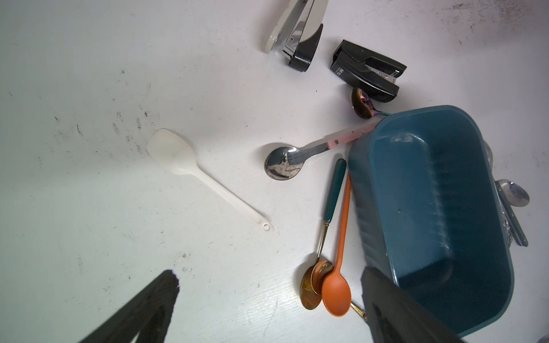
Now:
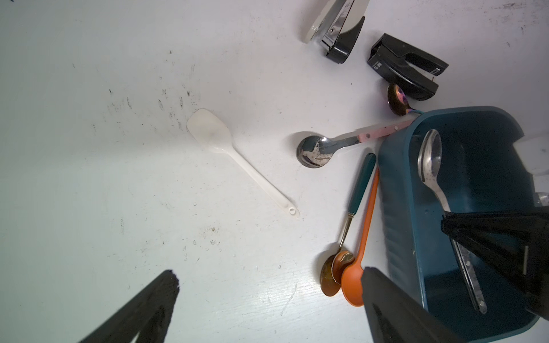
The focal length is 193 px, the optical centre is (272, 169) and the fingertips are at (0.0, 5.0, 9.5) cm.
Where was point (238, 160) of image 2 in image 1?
[204, 179]
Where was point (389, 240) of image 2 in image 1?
[366, 244]
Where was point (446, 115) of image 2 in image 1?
[408, 116]
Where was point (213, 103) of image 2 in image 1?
[174, 122]
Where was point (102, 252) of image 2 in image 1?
[58, 297]
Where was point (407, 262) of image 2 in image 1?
[383, 265]
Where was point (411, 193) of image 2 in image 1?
[379, 197]
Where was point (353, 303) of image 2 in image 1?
[335, 313]
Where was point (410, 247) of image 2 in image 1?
[383, 250]
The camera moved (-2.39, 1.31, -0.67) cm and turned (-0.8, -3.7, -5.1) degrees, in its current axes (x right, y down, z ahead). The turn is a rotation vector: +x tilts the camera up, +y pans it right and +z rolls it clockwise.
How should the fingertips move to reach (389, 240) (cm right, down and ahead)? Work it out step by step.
Same point in image 1: (366, 244)
Lens distortion: small
With the camera's turn undone = (366, 244) rotated by (0.8, 3.7, 5.1) degrees = (374, 252)
Disparity in x = 374 - 389 = -15 px
Pixels from centre = 374 - 272 = 102 px
Depth = (focal length * move right - pixels from centre * move ahead) / disparity = (193 * (-2.39) - 102 * (-0.67)) / (-15) = (-461.27 - (-68.34)) / (-15) = -392.93 / (-15) = 26.2 cm
Right of the camera ≈ 16.0 cm
Down from the camera ≈ 9.1 cm
From the fingertips = (right, down, depth) - fingertips = (16.0, 9.1, 26.2) - (0.0, 5.0, 9.5) = (16.0, 4.1, 16.7) cm
Would the fingertips close on that exact spot? no
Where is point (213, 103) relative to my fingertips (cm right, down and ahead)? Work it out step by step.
Same point in image 1: (174, 122)
Lens distortion: small
With the camera's turn undone = (174, 122) rotated by (0.8, 3.7, 5.1) degrees = (193, 113)
Disparity in x = 193 - 213 = -20 px
Pixels from centre = 193 - 272 = -79 px
Depth = (focal length * move right - pixels from centre * move ahead) / disparity = (193 * (-2.39) - (-79) * (-0.67)) / (-20) = (-461.27 - 52.93) / (-20) = -514.2 / (-20) = 25.7 cm
Right of the camera ≈ -7.9 cm
Down from the camera ≈ -8.3 cm
From the fingertips = (right, down, depth) - fingertips = (-7.9, -8.3, 25.7) - (0.0, 5.0, 9.5) = (-7.9, -13.3, 16.2) cm
Would the fingertips close on that exact spot? no
